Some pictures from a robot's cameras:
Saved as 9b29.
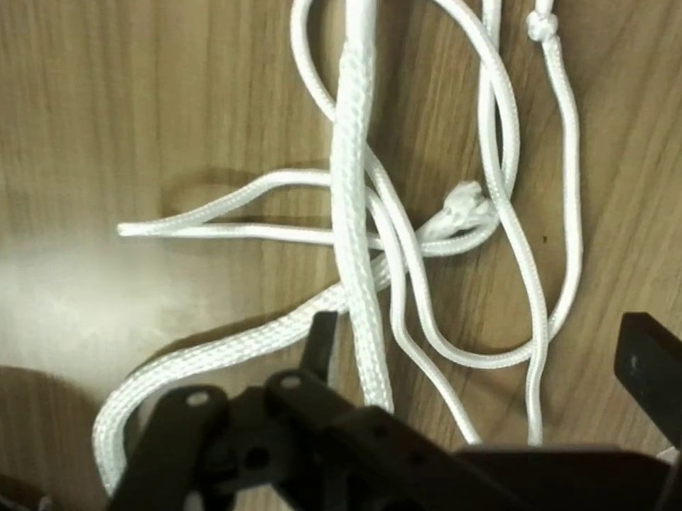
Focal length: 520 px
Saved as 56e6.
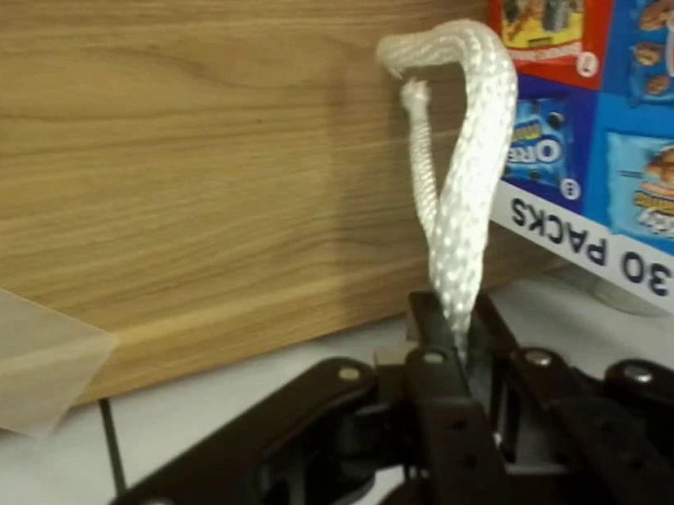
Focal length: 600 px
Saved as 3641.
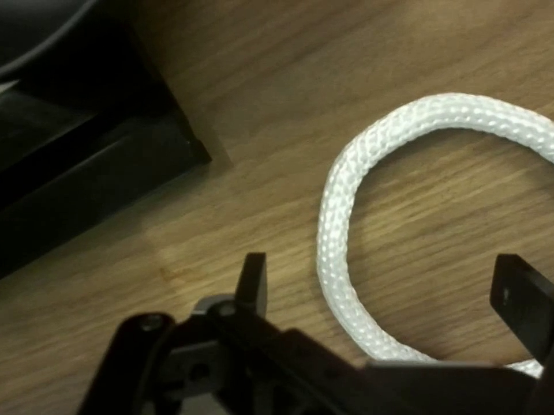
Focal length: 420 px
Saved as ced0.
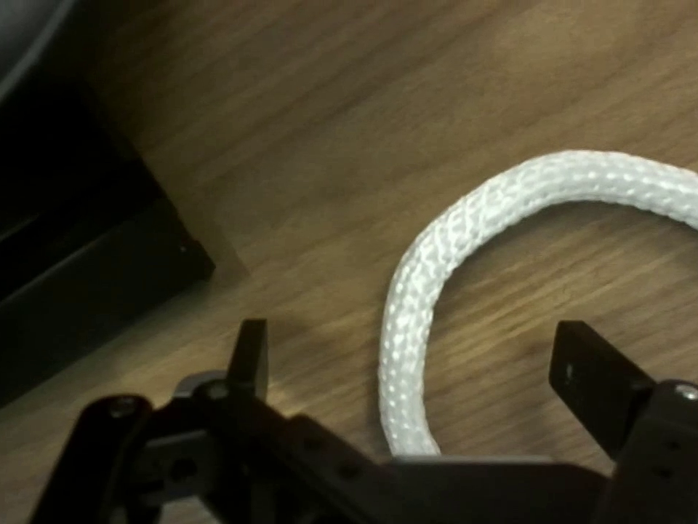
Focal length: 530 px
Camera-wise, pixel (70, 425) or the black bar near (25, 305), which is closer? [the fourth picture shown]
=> the black bar near (25, 305)
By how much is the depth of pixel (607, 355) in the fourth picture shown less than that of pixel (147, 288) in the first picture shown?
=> 11.6 cm
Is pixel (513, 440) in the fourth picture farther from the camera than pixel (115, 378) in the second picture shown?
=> no
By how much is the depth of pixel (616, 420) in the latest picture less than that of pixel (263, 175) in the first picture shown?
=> 9.2 cm
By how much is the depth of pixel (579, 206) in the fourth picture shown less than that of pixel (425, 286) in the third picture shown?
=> 3.5 cm
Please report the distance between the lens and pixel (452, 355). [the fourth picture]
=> approximately 17.6 cm
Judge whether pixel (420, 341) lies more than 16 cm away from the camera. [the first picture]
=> yes
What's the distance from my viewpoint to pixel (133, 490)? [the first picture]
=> approximately 8.6 cm
